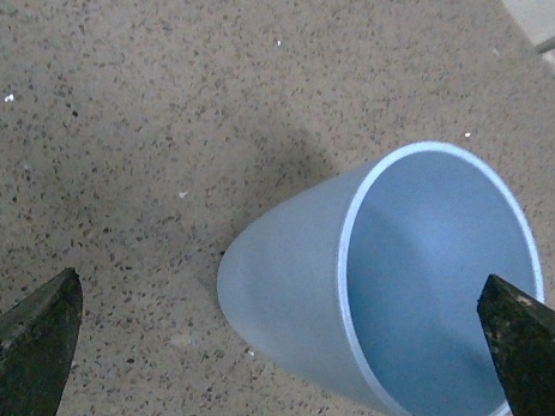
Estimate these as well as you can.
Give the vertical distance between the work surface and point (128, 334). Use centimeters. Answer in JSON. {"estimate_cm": 0.0}
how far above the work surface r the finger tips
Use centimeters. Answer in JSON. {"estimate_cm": 10.7}
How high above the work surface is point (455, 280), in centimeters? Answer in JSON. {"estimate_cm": 8.1}
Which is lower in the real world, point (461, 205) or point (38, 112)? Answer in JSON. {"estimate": "point (38, 112)"}
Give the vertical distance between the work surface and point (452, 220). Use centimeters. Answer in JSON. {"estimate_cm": 8.6}
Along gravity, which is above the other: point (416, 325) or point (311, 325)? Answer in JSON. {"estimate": "point (311, 325)"}
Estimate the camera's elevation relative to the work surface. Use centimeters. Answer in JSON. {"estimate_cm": 19.5}
